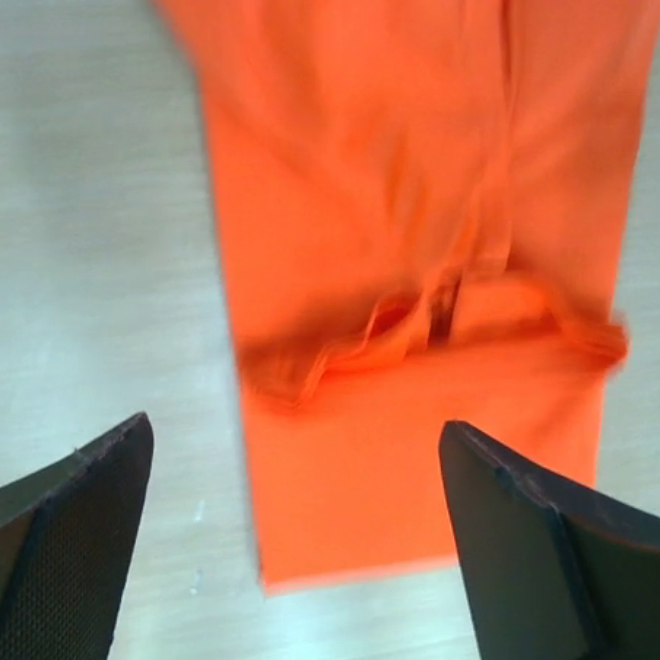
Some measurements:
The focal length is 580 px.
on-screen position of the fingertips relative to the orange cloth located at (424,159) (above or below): Below
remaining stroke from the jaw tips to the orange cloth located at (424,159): 18 centimetres
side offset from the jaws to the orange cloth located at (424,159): Right 6 centimetres
